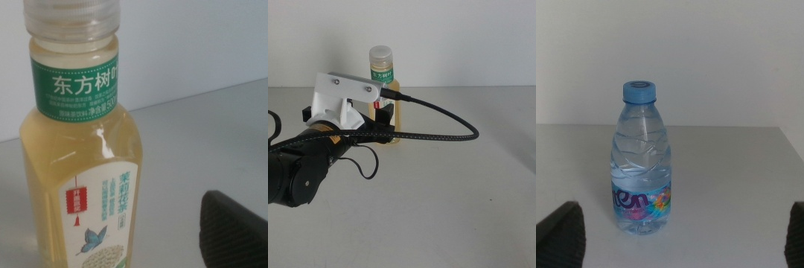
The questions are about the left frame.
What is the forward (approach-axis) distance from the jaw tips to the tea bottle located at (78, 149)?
5.0 cm
